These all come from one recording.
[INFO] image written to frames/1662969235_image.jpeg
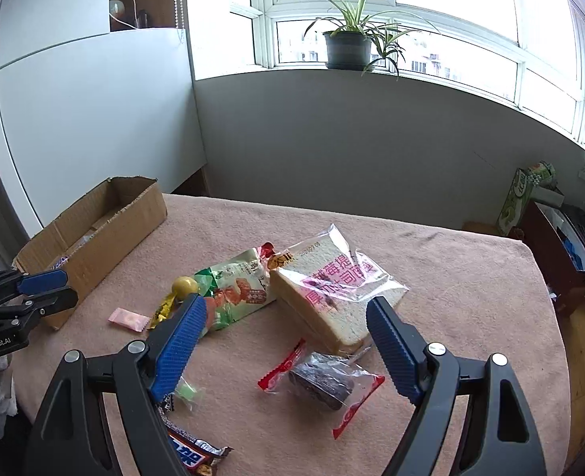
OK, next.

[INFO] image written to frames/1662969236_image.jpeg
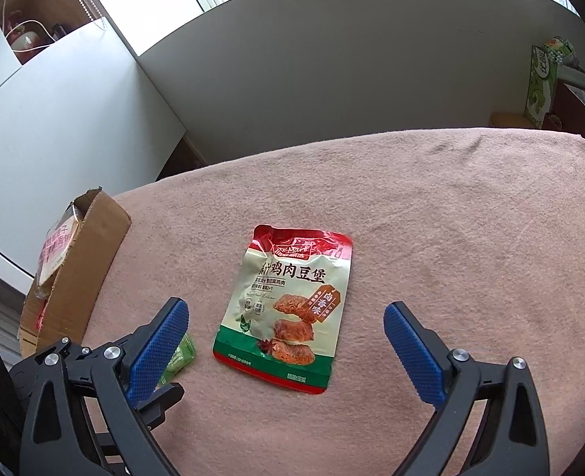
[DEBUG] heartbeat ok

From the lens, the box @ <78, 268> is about 19.4 centimetres away.
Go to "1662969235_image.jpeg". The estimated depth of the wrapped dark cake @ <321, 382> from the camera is 14.2 centimetres.
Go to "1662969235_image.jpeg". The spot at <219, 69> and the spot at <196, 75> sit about 16.0 centimetres from each other.
